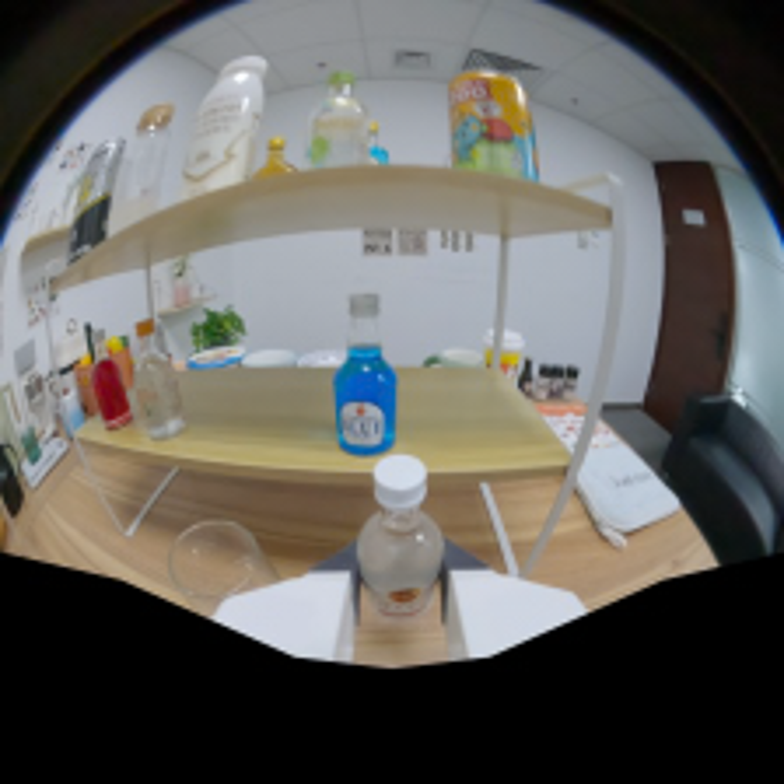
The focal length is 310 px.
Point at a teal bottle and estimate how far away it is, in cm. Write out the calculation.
Location: (365, 386)
Endpoints: (364, 295), (364, 453)
Span in the image = 453 - 295 = 158 px
Real span: about 9.6 cm
Distance from the camera = focal length * real span / span in the image = 310 * 9.6 / 158 = 18.8 cm
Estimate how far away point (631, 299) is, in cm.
182.8
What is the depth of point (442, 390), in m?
0.30
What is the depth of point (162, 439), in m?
0.20
